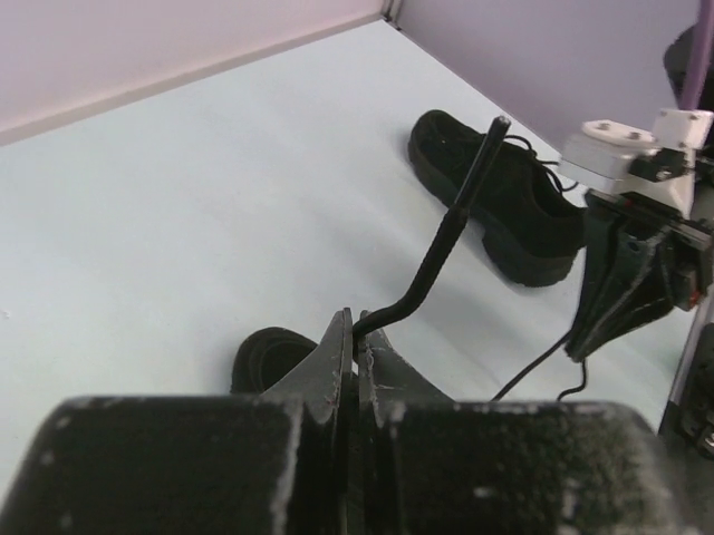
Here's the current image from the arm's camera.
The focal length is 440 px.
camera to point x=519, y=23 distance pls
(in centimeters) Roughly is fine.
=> 72 centimeters.
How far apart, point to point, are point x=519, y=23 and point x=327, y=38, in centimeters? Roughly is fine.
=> 32 centimeters.
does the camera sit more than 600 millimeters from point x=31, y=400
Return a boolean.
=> False
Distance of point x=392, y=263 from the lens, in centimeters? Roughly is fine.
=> 50 centimeters.
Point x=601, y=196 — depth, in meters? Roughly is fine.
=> 0.29 meters.
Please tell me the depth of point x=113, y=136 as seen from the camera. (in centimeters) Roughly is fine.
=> 49 centimeters.
